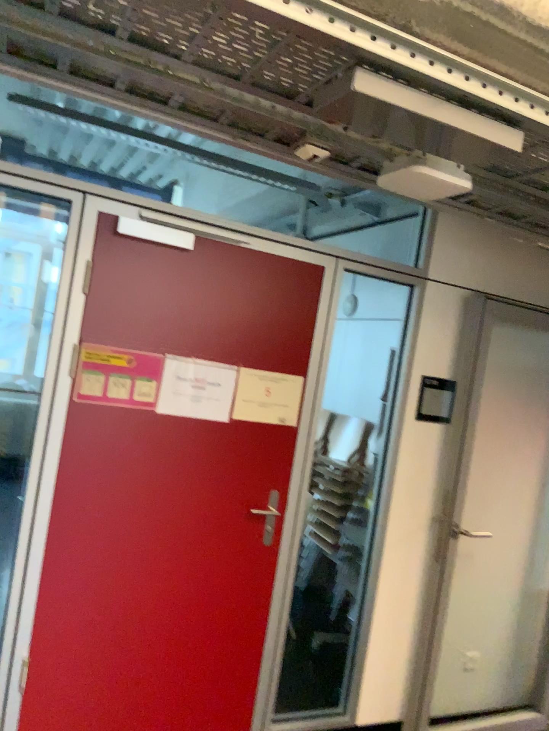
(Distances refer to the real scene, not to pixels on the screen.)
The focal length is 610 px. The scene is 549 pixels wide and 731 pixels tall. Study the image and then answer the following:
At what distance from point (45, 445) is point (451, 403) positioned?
174 centimetres

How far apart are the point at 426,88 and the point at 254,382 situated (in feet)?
4.58

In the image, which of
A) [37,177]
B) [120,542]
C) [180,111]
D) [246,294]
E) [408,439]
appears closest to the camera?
[180,111]

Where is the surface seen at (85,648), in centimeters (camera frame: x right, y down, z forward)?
(-69, 107, 224)

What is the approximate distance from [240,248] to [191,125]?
2.19 ft

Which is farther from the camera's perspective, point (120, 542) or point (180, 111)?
point (120, 542)

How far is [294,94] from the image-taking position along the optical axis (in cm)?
146

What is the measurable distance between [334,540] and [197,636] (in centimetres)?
212

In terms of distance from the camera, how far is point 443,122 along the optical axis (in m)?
1.36

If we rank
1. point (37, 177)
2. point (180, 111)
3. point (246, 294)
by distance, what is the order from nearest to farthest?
point (180, 111), point (37, 177), point (246, 294)

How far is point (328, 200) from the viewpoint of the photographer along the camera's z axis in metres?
4.12

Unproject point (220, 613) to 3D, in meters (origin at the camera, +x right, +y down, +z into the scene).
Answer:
(-0.21, 1.03, 2.46)

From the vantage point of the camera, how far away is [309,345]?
255 centimetres

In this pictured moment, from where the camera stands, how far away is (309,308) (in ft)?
8.36

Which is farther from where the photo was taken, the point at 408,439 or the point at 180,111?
the point at 408,439

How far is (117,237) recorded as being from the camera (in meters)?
2.21

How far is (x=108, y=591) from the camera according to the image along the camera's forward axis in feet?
7.43

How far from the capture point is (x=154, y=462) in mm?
2312

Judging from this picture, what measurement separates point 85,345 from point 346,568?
2757 mm

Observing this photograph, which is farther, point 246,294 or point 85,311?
point 246,294

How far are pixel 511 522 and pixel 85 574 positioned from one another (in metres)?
2.06

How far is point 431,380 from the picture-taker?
2803 millimetres

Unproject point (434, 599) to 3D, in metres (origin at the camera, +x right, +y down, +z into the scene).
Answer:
(0.73, 1.09, 2.75)
